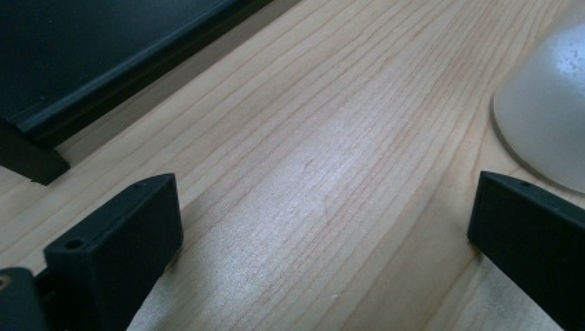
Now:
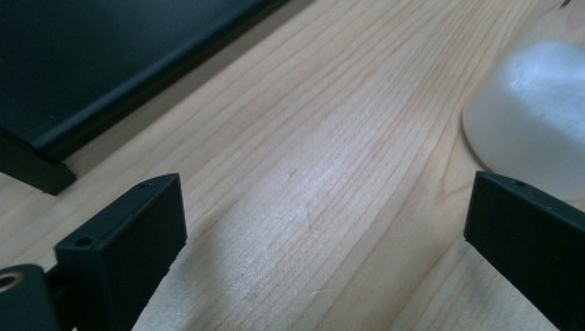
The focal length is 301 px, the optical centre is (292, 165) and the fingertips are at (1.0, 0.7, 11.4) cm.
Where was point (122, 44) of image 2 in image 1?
[121, 21]
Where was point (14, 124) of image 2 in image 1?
[0, 106]
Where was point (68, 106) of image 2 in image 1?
[60, 87]
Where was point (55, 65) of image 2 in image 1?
[47, 42]
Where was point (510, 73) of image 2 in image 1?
[558, 53]
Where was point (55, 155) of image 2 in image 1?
[46, 140]
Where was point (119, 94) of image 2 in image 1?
[117, 74]
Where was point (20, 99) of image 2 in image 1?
[7, 79]
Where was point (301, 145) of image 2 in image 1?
[317, 133]
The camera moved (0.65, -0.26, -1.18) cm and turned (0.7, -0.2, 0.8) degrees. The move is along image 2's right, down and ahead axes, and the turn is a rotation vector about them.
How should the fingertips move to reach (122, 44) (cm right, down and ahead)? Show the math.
In image 1: (121, 21)
Lens distortion: small
With the camera's turn undone = (121, 21) rotated by (-0.7, 0.2, -0.8) degrees = (121, 28)
Shift in y = 28 - 44 = -16 px
Pixels from centre = 28 - 165 = -137 px
Depth = (focal length × move down - pixels from centre × move ahead) / shift = (301 × (-0.26) - (-137) × (-1.18)) / (-16) = (-78.26 - 161.66) / (-16) = -239.92 / (-16) = 15.0 cm
Right of the camera = (x - centre x) × depth / focal length = (122 - 292) × 15.0 / 301 = -8.5 cm
Down from the camera = (y - centre y) × depth / focal length = (44 - 165) × 15.0 / 301 = -6.0 cm
Offset = (right, down, depth) - fingertips = (-8.5, -6.0, 15.0) - (1.0, 0.7, 11.4) = (-9.5, -6.7, 3.6) cm
Between the fingers? no
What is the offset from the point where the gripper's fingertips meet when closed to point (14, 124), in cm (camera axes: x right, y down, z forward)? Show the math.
In image 1: (0, 106)
Lens distortion: small
With the camera's turn undone = (0, 106) rotated by (-0.7, 0.2, -0.8) degrees = (2, 114)
Shift in x = 2 - 14 = -12 px
Pixels from centre = 2 - 292 = -290 px
Depth = (focal length × move right - pixels from centre × move ahead) / shift = (301 × 0.65 - (-290) × (-1.18)) / (-12) = (195.65 - 342.2) / (-12) = -146.55 / (-12) = 12.2 cm
Right of the camera = (x - centre x) × depth / focal length = (14 - 292) × 12.2 / 301 = -11.3 cm
Down from the camera = (y - centre y) × depth / focal length = (124 - 165) × 12.2 / 301 = -1.7 cm
Offset = (right, down, depth) - fingertips = (-11.3, -1.7, 12.2) - (1.0, 0.7, 11.4) = (-12.3, -2.4, 0.8) cm
Between the fingers? no
